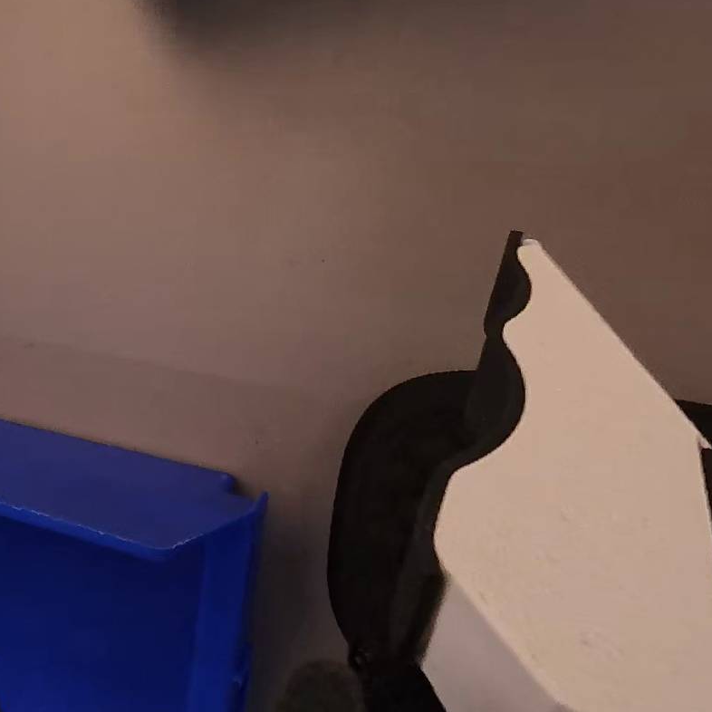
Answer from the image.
<question>depth from camera for point (672, 627)
Answer in a sentence.</question>
<answer>The z-distance from the camera to point (672, 627) is 7.7 cm.</answer>
<question>How far is point (196, 579) from me, looking through this camera? Answer in a sentence.</question>
<answer>Point (196, 579) is at a depth of 31.2 cm.</answer>
<question>Please estimate how far point (100, 85) lies from point (672, 627). Answer in a sentence.</question>
<answer>The vector from point (100, 85) to point (672, 627) has a length of 27.8 cm.</answer>
<question>Would point (268, 379) be more than 18 cm from the camera in this shot? (Y/N)</question>
<answer>Y</answer>
<question>Tell me the distance between point (166, 102) and point (268, 379). Answer in a sentence.</question>
<answer>From point (166, 102) to point (268, 379) it is 12.0 cm.</answer>
